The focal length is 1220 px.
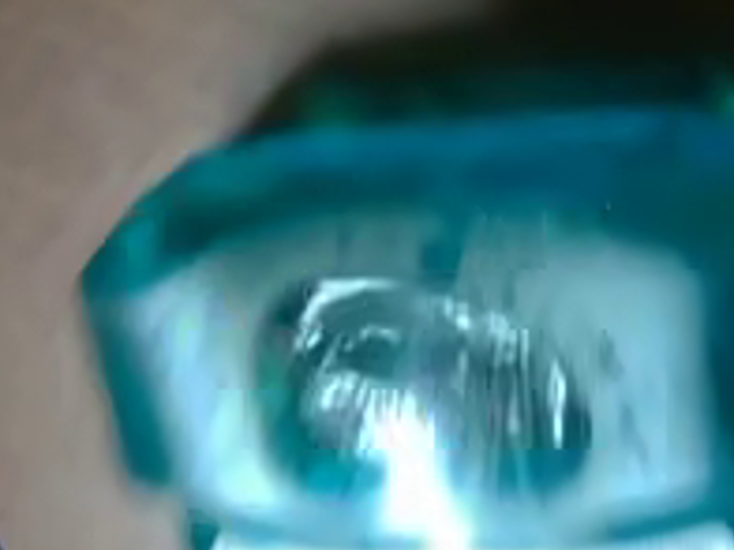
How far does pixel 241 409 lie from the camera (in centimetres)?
12.0

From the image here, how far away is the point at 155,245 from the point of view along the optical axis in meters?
0.121

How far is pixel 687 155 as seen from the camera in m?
0.107

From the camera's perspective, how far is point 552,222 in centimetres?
10.6

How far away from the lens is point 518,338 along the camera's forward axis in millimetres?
109

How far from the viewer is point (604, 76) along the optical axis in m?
0.135

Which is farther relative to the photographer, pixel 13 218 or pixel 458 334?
pixel 13 218

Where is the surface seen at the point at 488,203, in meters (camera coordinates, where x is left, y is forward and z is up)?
(-0.011, 0.108, 0.006)

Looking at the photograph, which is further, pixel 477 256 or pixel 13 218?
pixel 13 218

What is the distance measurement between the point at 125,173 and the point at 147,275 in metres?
0.038

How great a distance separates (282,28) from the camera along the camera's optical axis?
0.468 feet

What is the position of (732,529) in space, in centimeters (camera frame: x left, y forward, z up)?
(-3.6, 11.7, -2.5)

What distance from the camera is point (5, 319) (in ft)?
0.555

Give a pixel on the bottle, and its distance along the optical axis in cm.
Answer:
(477, 465), 11.5 cm

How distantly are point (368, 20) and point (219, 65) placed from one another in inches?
0.75

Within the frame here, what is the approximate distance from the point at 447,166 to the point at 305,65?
38mm
